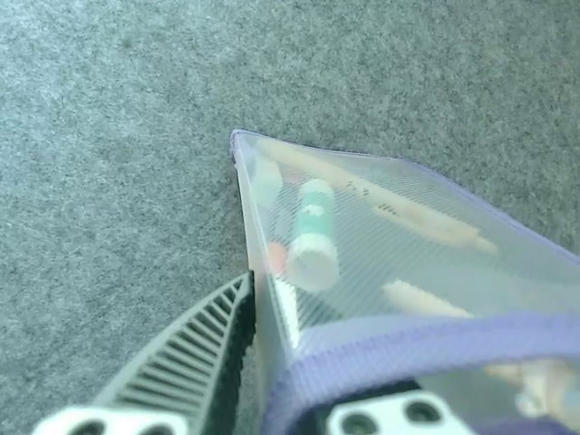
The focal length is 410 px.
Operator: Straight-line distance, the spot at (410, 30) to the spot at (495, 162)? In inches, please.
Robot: roughly 4.8 inches
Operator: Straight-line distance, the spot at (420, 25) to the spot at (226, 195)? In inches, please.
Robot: roughly 7.7 inches
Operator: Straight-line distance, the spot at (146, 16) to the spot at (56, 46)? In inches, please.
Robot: roughly 2.2 inches
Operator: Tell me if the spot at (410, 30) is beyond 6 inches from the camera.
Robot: yes
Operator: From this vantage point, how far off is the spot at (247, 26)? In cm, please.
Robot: roughly 27.2 centimetres
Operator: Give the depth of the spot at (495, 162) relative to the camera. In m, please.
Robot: roughly 0.323 metres
